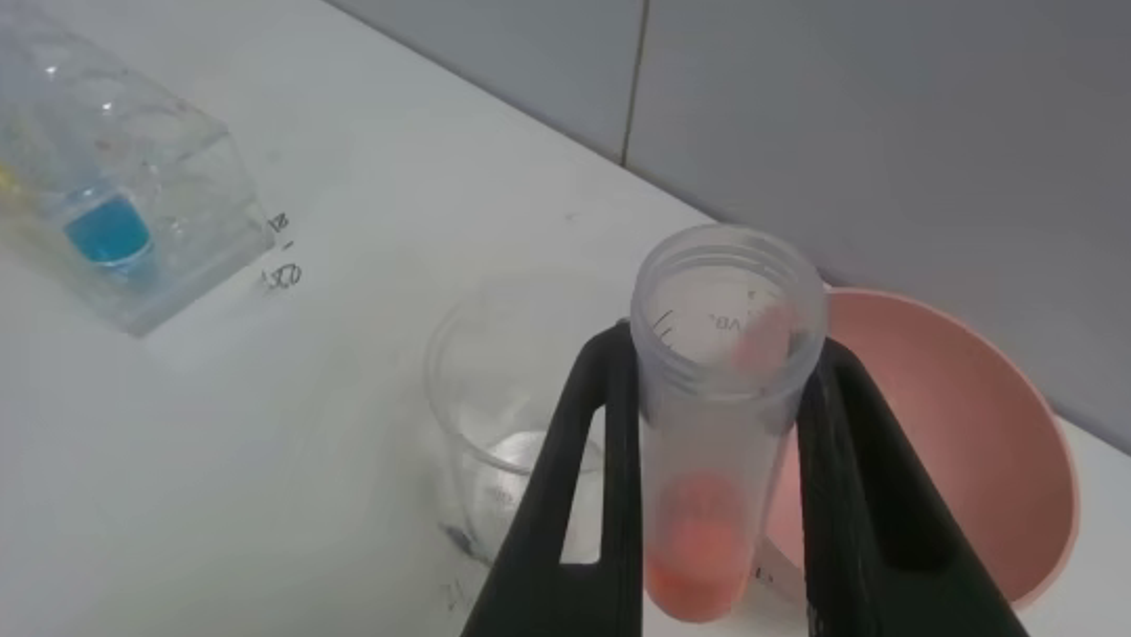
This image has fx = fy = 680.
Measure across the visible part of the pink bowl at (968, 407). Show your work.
Actual span ~ 13.1 cm
Edges: (887, 293), (1065, 559)
Span in pixels = sqrt((1065 - 887)**2 + (559 - 293)**2) = 320 px
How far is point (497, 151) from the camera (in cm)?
43.0
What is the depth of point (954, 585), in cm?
7.6
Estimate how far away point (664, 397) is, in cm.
11.4
